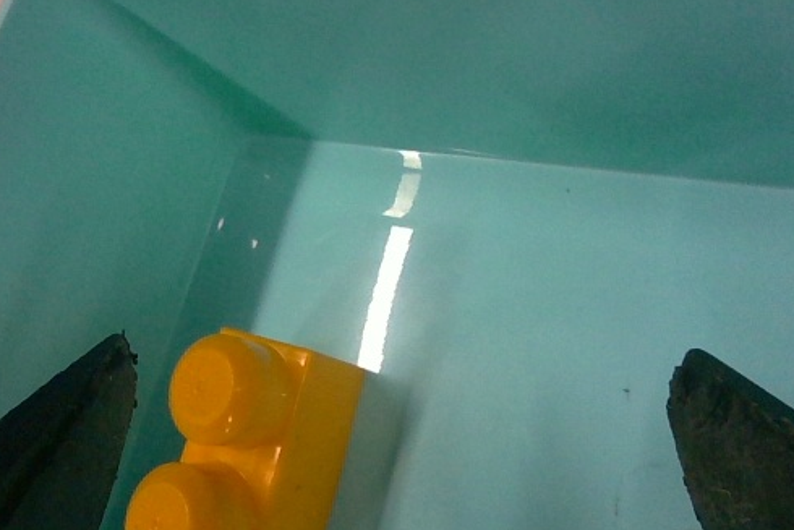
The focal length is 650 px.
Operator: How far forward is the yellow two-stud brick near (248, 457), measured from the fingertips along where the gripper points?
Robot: 3.4 centimetres
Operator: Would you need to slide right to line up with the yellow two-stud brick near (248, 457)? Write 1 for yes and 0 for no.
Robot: 0
